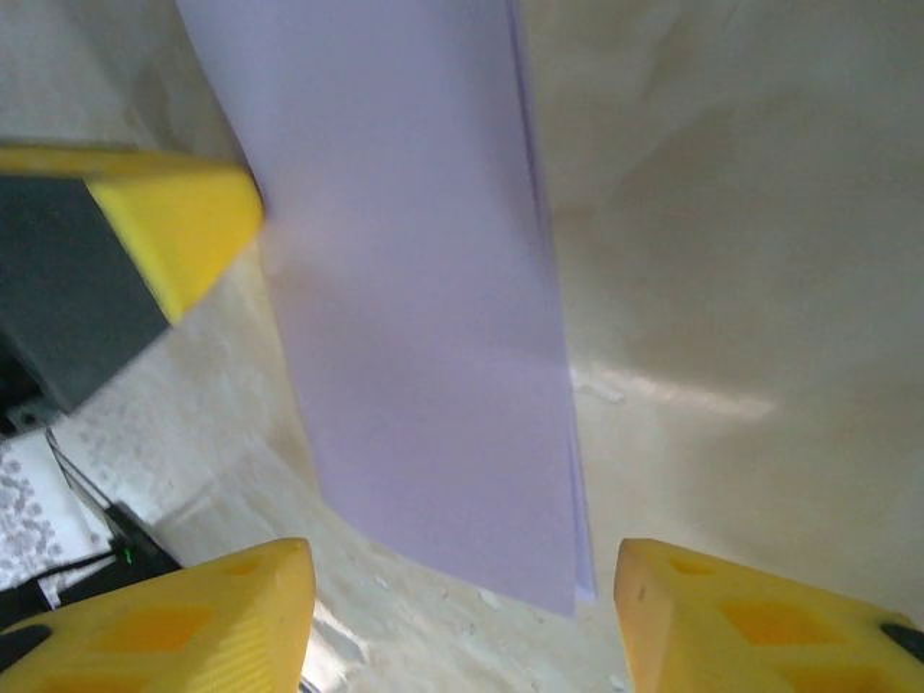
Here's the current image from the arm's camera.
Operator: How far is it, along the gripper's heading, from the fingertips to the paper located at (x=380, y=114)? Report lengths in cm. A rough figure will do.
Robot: Around 5cm
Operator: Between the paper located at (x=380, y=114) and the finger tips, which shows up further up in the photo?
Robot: The paper located at (x=380, y=114)
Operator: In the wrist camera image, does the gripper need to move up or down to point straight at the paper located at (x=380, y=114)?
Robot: Up
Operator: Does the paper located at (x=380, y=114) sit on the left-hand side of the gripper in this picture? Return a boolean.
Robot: True
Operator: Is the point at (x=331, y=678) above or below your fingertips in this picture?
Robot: Below
